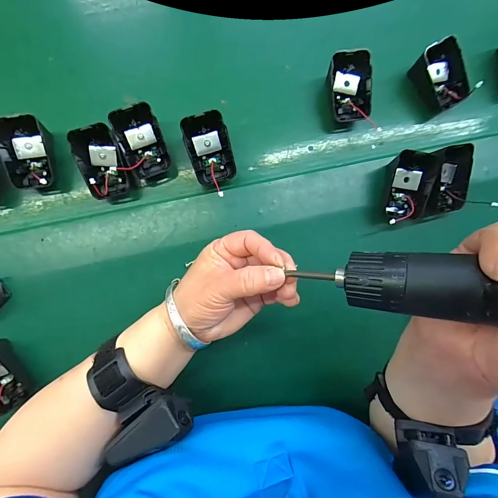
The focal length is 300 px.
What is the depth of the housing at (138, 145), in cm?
31.2
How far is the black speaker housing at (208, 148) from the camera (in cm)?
31.4
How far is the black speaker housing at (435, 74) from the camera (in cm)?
33.6
